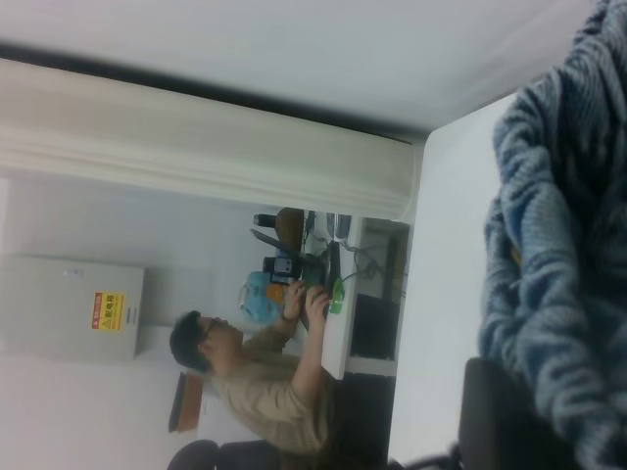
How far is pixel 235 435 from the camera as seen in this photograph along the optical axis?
2868 mm

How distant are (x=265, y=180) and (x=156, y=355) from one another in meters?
2.205

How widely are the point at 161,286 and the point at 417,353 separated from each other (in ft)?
7.633

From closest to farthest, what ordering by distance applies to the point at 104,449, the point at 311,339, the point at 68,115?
1. the point at 68,115
2. the point at 311,339
3. the point at 104,449

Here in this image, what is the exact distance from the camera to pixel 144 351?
2.910 meters

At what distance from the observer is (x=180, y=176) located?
2.956ft

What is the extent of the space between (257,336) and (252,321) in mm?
353

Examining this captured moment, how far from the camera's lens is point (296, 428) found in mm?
1944

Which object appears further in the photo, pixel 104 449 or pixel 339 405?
pixel 104 449

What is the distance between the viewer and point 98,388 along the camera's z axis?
9.340 ft

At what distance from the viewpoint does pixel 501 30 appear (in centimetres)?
61.6

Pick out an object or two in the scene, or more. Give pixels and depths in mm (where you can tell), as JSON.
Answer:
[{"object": "seated person", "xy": [265, 383], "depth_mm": 1976}, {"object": "waistband", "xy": [549, 254]}]

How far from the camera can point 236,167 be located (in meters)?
0.905

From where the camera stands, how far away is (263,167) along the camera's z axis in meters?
0.915

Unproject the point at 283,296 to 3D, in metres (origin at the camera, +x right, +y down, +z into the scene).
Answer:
(-0.102, 0.238, 2.519)

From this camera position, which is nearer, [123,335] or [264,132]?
[264,132]

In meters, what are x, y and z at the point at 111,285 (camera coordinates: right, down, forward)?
(-0.957, 0.221, 2.917)

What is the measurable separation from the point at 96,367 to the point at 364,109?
2353 millimetres
